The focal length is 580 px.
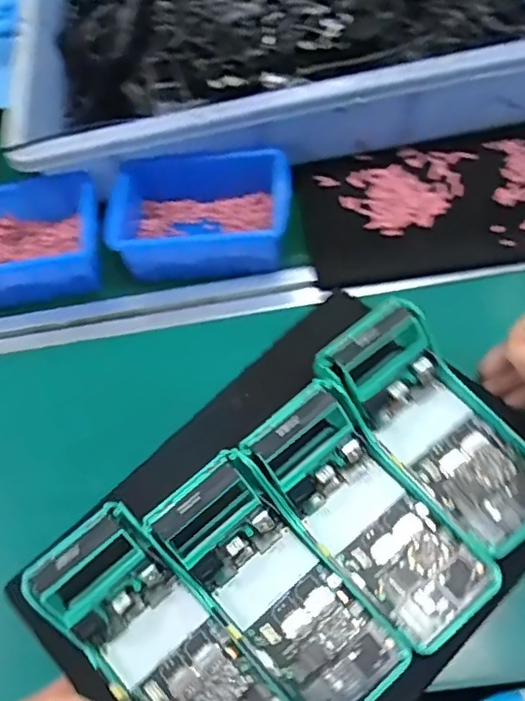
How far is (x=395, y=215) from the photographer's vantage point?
1.688ft

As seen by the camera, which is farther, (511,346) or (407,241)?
(407,241)

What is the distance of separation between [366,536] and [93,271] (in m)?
0.316

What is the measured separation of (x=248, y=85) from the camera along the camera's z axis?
1.784 ft

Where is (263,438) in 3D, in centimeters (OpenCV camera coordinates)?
(0.1, 5.6, 35.3)

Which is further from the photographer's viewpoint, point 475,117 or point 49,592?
point 475,117

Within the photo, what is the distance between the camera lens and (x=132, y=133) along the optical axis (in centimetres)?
51.3

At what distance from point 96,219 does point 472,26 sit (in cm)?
37.1

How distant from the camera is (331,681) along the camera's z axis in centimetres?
31.6

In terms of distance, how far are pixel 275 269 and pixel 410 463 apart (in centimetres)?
21.1

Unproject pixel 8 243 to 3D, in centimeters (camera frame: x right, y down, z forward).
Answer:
(-23.0, -9.1, 55.1)

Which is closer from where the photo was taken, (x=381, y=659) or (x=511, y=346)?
(x=381, y=659)

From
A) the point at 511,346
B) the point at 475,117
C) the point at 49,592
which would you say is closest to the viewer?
the point at 49,592

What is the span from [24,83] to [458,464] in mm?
483

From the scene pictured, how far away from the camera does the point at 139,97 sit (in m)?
0.544

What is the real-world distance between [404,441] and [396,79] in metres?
0.290

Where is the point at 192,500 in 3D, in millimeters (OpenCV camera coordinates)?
(-42, 91, 336)

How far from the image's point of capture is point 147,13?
1.929ft

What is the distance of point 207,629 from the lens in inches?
13.52

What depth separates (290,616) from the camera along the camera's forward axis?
1.118 feet

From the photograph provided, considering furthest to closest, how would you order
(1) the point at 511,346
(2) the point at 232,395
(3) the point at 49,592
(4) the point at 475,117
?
1. (4) the point at 475,117
2. (2) the point at 232,395
3. (1) the point at 511,346
4. (3) the point at 49,592

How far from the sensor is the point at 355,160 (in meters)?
0.560

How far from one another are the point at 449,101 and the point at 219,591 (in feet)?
1.450
